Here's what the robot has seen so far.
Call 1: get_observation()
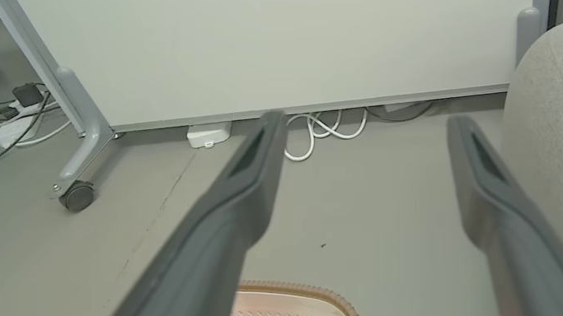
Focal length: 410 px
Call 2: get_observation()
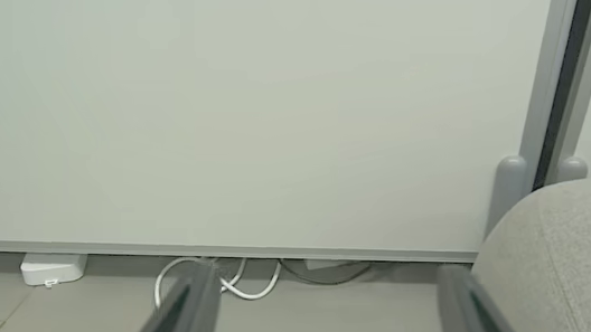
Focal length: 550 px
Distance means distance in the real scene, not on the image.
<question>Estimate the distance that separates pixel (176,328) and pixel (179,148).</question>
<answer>about 69.8 cm</answer>
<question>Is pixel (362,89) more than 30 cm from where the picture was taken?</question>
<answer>yes</answer>
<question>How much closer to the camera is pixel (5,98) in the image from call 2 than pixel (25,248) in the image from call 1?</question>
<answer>14.9 cm</answer>
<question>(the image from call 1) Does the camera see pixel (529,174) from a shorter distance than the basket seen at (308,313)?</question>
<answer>yes</answer>
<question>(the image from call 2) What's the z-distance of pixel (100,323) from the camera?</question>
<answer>about 80.8 cm</answer>
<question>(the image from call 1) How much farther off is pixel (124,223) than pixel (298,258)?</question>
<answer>about 19.2 cm</answer>
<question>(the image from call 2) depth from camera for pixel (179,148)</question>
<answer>about 76.9 cm</answer>
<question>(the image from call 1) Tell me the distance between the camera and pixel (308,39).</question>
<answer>about 75.1 cm</answer>
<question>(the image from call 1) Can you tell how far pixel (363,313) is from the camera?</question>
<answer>about 58.5 cm</answer>
